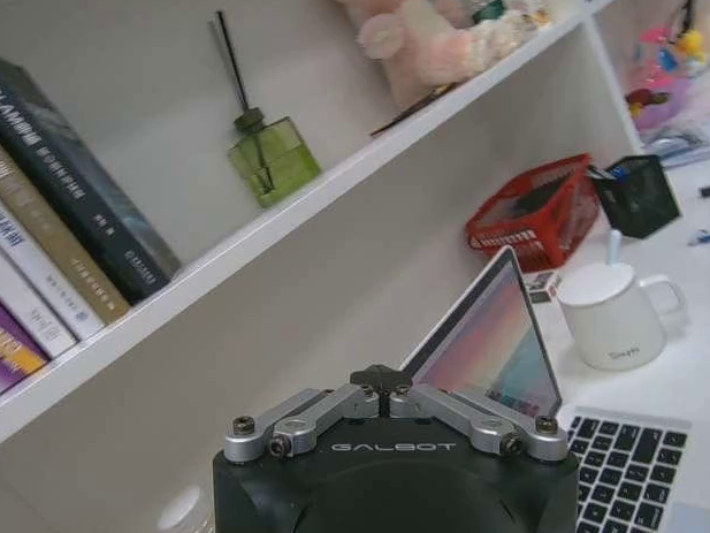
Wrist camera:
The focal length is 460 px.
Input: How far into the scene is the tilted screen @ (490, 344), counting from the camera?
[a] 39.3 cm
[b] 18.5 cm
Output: [a]
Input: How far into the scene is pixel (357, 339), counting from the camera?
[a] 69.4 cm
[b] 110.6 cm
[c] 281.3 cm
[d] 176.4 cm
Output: [a]
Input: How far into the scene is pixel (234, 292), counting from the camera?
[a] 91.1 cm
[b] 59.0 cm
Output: [b]
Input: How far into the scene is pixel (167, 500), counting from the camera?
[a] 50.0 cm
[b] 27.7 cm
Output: [a]
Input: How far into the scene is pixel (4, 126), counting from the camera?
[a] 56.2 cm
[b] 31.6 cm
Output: [b]
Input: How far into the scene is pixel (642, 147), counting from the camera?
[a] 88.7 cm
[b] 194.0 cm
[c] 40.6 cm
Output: [a]
